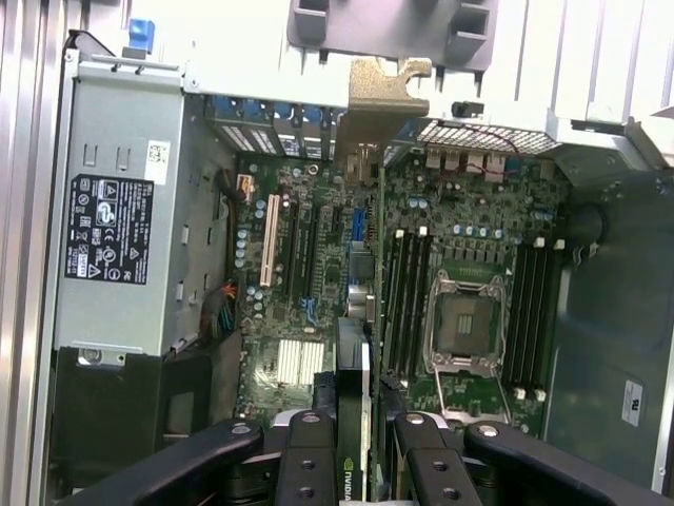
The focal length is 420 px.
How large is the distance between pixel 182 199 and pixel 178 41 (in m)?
0.237

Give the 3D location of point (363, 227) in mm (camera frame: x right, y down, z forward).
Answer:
(27, -30, 400)

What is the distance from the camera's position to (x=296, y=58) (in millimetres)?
416

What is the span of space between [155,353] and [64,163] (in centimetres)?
12.7

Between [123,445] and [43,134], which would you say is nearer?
[123,445]

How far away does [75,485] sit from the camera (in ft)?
0.875

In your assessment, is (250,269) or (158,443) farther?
(250,269)

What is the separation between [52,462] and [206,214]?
194 millimetres

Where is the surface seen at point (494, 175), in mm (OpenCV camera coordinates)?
(143, -75, 374)

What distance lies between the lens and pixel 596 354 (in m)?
0.348

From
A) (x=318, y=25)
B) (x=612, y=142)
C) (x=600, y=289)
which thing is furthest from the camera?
(x=318, y=25)

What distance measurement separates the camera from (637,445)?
0.935ft

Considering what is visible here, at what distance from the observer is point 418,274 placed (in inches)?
15.89

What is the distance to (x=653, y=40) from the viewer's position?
0.427 metres

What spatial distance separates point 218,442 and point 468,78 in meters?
0.430

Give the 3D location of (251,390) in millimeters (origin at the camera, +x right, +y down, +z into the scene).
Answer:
(-83, 129, 404)

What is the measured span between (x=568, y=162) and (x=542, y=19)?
0.187m

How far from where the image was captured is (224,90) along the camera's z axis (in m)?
0.248

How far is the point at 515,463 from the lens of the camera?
0.089 metres

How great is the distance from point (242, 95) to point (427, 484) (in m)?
0.234

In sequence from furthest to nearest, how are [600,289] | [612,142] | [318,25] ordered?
[318,25] → [600,289] → [612,142]

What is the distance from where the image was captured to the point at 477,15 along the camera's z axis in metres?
0.378

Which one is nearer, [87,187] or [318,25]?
[87,187]
